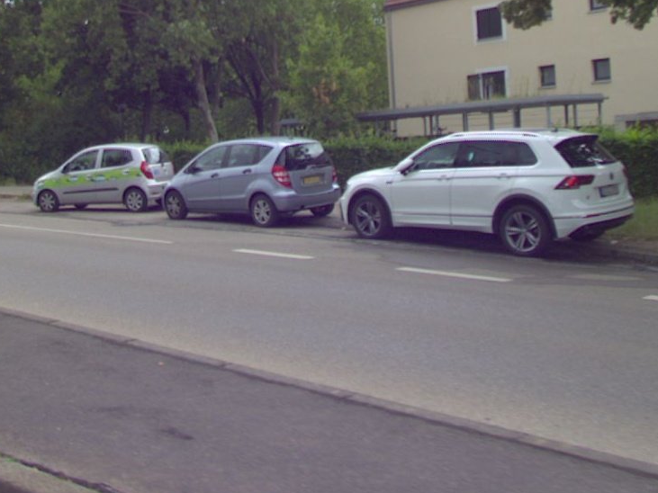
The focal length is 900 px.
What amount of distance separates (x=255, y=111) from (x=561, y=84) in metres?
31.2

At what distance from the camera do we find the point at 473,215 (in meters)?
13.1

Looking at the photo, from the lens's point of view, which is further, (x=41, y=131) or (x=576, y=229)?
(x=41, y=131)

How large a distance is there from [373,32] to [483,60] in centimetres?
1633

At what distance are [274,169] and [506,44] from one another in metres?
26.0

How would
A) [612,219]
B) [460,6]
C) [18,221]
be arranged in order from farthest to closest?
[460,6] > [18,221] > [612,219]

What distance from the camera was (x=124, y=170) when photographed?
20385 mm

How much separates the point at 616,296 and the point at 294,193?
7.70 m

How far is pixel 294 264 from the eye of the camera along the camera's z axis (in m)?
12.1

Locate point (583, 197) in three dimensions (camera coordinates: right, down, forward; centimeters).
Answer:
(327, -65, 1220)

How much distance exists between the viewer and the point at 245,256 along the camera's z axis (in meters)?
13.0

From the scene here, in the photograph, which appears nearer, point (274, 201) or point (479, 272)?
point (479, 272)

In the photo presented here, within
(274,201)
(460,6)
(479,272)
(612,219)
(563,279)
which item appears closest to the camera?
(563,279)

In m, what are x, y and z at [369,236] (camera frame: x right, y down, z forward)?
(0.62, -0.18, 14.51)

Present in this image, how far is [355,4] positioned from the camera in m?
46.2

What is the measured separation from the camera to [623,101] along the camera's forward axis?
3651 centimetres

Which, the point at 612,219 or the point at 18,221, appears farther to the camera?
the point at 18,221

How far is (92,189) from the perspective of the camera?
20.4m

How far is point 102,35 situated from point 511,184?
31.0m

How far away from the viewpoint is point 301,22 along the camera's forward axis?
4009 cm

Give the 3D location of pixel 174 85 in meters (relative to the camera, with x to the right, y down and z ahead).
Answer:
(-7.71, -7.79, 43.74)

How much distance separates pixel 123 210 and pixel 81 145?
22.4 m

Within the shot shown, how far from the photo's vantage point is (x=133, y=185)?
65.8 ft
